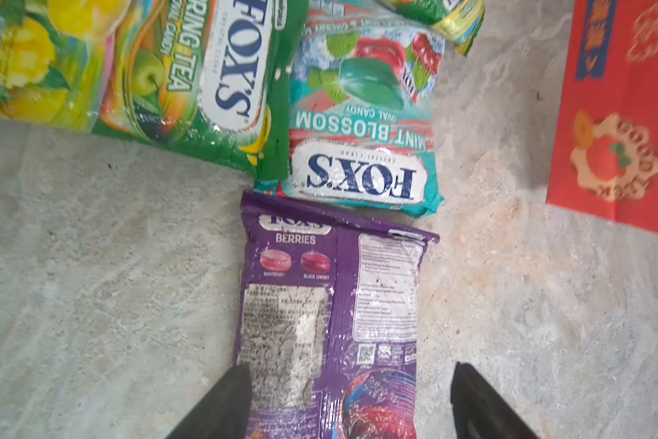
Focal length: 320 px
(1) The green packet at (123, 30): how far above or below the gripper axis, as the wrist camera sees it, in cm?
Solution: Up 8.3 centimeters.
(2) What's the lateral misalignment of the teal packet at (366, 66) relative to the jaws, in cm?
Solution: Right 0.7 centimeters.
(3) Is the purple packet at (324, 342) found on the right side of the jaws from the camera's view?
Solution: No.
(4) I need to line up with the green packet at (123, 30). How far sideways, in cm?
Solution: Left 12.0 centimeters.
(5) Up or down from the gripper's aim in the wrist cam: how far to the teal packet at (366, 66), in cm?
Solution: Up 6.2 centimeters.
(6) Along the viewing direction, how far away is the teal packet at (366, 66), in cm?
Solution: Approx. 20.9 centimeters.
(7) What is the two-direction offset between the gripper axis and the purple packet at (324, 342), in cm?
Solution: Left 1.7 centimeters, down 6.5 centimeters.
